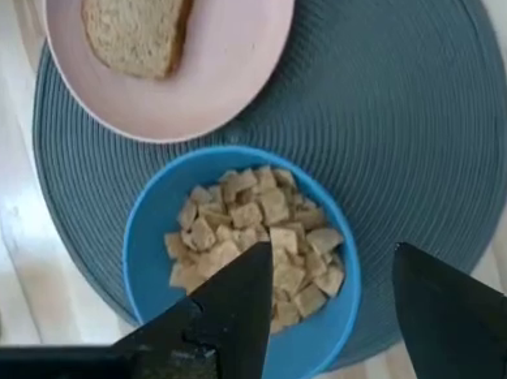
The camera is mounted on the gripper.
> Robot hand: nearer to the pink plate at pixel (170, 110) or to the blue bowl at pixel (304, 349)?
the blue bowl
